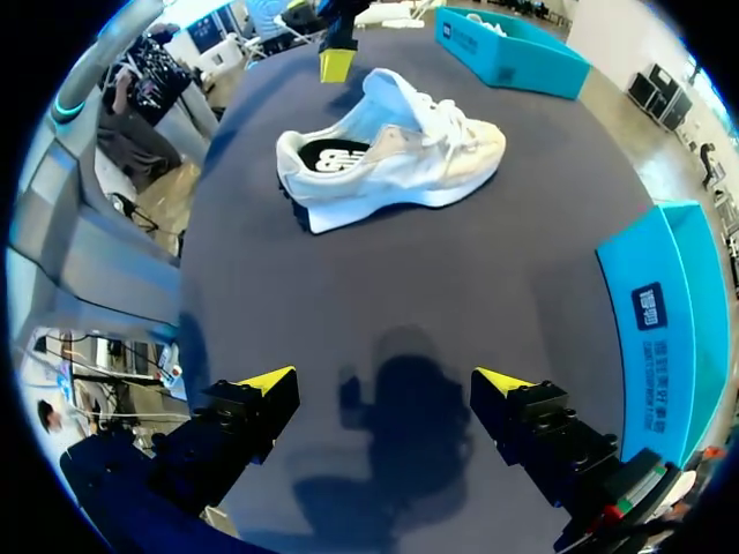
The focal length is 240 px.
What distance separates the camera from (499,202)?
0.285 metres

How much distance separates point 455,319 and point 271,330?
21.3 centimetres

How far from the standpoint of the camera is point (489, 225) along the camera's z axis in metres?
0.277

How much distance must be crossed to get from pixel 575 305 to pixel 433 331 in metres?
0.194

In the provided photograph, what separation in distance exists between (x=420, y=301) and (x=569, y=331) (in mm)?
196

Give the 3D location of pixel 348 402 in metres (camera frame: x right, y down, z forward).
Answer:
(-0.041, 0.128, 0.238)

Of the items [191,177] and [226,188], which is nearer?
[226,188]

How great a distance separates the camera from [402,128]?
0.627ft

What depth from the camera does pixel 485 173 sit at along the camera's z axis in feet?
0.851

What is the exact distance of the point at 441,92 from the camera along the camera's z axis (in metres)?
0.358

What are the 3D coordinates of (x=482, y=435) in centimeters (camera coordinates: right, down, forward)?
(10.6, 16.8, 21.5)

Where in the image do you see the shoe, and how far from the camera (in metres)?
(393, 161), 0.212 metres

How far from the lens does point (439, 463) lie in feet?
0.693

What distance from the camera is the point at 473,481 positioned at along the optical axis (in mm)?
199

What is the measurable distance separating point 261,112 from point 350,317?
50.9 centimetres

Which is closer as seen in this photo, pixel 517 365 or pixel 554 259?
pixel 517 365

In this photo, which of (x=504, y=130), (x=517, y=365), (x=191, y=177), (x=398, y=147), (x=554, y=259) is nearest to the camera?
(x=398, y=147)

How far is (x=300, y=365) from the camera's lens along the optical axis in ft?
0.828
